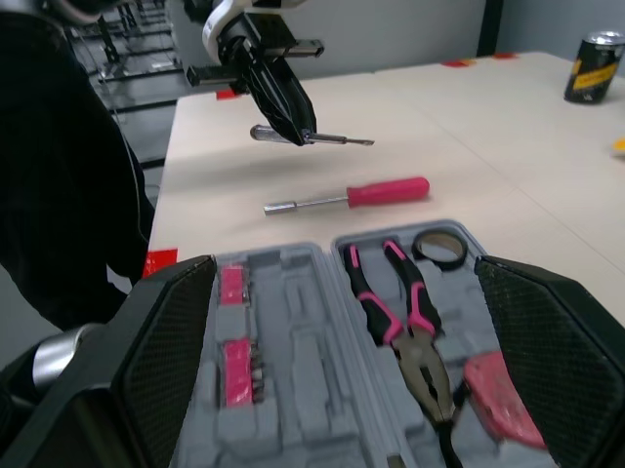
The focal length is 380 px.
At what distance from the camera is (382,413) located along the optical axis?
21.4cm

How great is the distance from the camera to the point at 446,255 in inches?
12.24

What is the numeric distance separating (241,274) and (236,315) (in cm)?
4.1

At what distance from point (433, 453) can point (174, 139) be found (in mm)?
547

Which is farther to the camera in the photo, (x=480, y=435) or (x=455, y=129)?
(x=455, y=129)

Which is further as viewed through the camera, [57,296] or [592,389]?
[57,296]

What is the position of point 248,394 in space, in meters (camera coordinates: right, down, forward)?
(-0.038, 0.098, 0.229)

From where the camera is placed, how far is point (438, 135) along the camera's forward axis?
0.509m

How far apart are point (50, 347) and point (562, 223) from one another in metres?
0.487

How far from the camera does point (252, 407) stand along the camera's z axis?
8.83 inches

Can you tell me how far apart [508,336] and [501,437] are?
0.492 feet

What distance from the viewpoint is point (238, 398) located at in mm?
228

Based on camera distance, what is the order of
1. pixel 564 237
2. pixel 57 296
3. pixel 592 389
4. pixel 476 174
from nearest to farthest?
pixel 592 389
pixel 564 237
pixel 476 174
pixel 57 296

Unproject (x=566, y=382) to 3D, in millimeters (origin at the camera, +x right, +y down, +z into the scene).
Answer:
(45, 27, 66)

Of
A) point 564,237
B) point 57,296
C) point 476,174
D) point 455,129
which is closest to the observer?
point 564,237

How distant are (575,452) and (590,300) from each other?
0.087ft

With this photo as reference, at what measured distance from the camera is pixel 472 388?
214mm

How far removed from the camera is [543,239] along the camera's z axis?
1.076ft

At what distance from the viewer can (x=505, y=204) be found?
37.6 cm

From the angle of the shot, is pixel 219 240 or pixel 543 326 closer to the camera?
pixel 543 326

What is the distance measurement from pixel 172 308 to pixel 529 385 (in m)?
0.074

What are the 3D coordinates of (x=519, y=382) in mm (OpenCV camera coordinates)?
(45, 33, 81)

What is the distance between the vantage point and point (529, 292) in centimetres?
7.8
